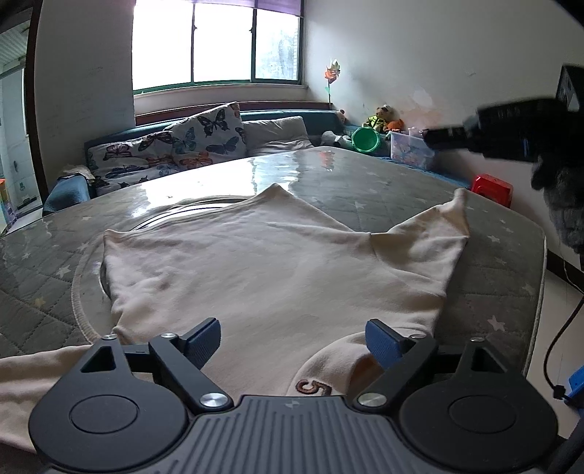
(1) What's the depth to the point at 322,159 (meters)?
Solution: approximately 0.679 m
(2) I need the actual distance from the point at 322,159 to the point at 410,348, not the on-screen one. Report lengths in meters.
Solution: approximately 0.652 m
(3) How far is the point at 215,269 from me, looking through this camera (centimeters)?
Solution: approximately 26.6 cm
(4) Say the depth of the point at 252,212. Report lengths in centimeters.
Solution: approximately 38.2 cm
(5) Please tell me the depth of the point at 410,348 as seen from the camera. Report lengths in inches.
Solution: approximately 3.8 in
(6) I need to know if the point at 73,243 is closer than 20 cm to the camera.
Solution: no
